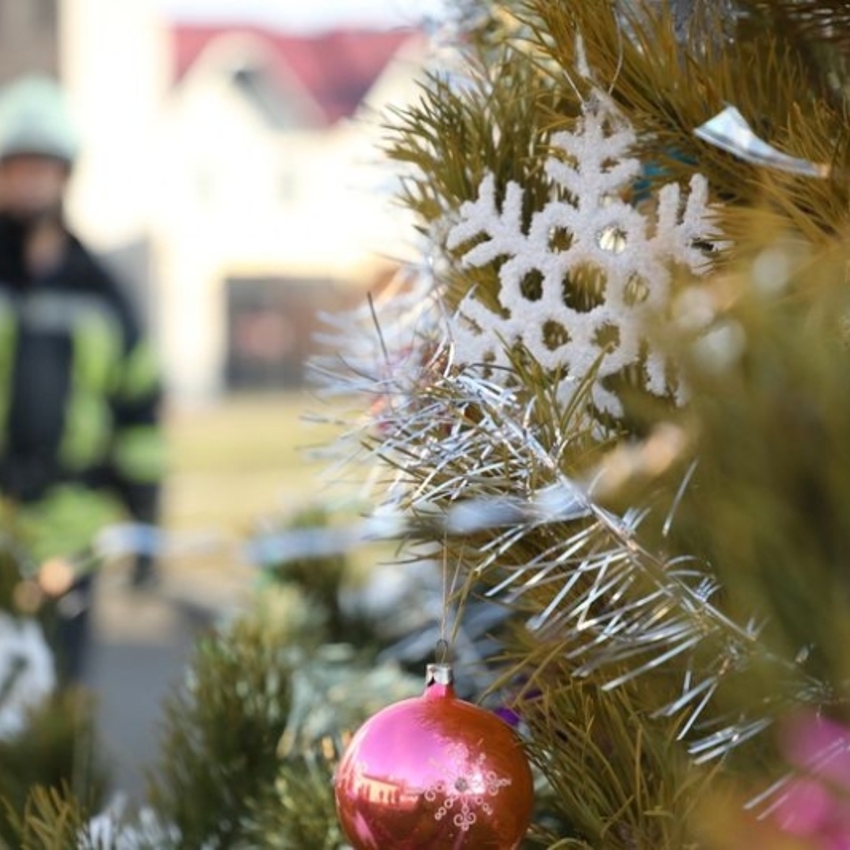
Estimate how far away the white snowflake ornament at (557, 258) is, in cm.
76.3
